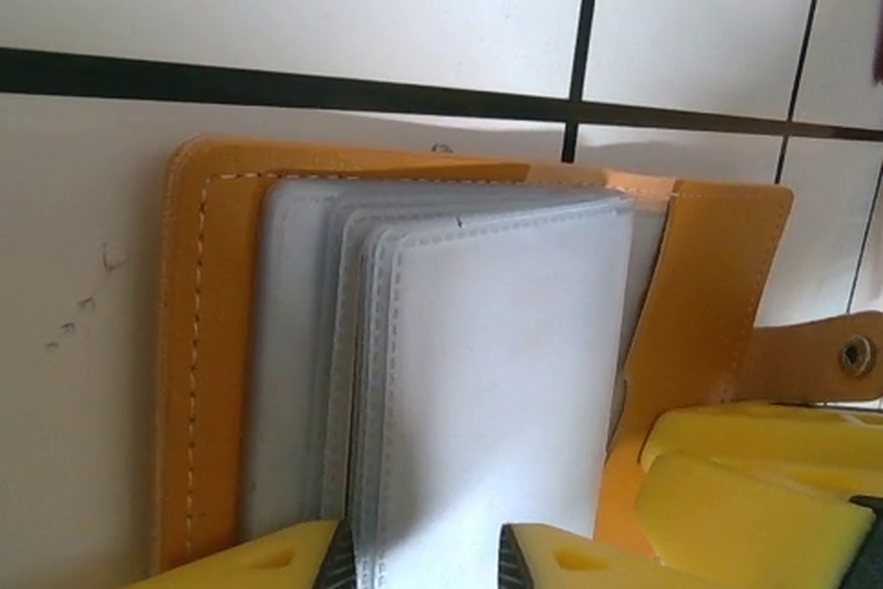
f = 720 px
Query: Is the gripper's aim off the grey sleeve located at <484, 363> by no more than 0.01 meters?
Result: No.
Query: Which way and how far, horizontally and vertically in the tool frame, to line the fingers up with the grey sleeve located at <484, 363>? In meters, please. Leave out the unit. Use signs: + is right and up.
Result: [0.008, 0.021]
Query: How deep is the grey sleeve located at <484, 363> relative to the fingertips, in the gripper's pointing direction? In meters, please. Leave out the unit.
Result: 0.014
